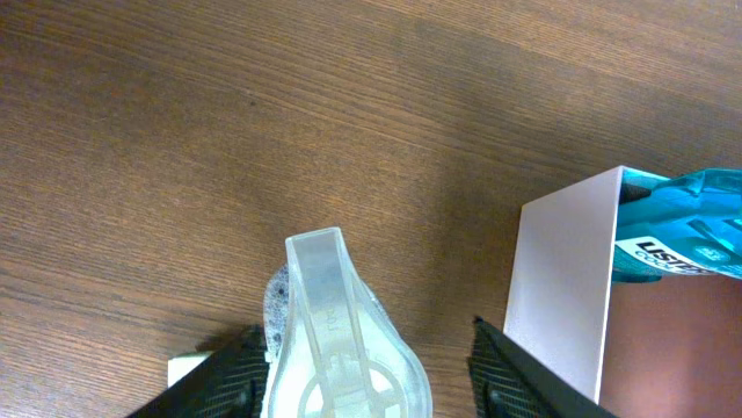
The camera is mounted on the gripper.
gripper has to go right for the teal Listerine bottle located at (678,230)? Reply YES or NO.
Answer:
YES
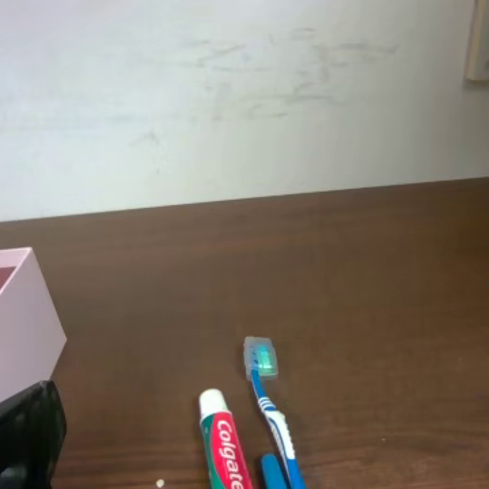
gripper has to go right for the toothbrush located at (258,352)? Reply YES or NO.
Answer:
NO
